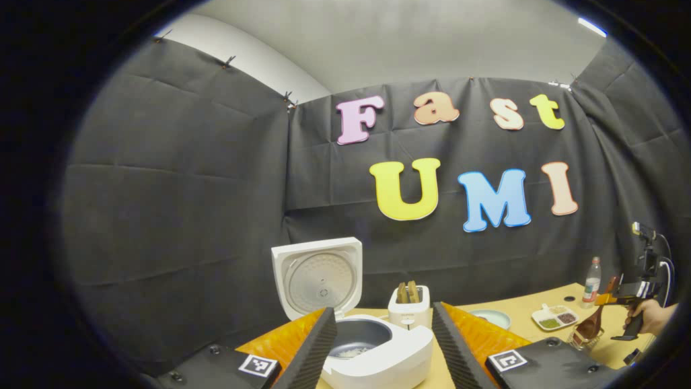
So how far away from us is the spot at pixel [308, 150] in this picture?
Roughly 135.5 cm.
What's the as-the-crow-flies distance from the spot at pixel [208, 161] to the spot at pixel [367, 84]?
Close to 291.8 cm.
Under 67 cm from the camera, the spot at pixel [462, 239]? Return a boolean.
false
